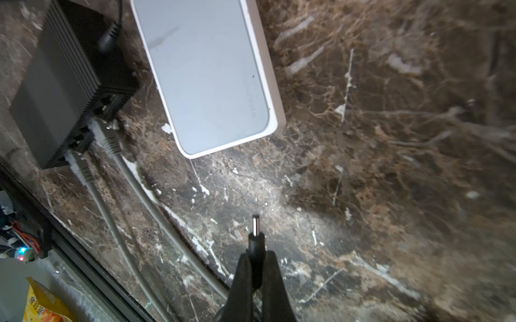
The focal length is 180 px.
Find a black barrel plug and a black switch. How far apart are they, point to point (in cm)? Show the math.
Black barrel plug: at (256, 239), depth ≈ 8.7 cm
Black switch: at (64, 92), depth ≈ 14.5 cm
Difference across the image ≈ 17.8 cm
Depth difference = 14.5 - 8.7 = 5.8 cm
Total distance = √(difference across the image² + depth difference²) = √(17.8² + 5.8²) = 18.7 cm
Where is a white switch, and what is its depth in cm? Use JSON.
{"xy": [206, 78], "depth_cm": 10.1}
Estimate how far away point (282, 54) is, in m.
0.105
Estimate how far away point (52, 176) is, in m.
0.235
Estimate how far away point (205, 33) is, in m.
0.096
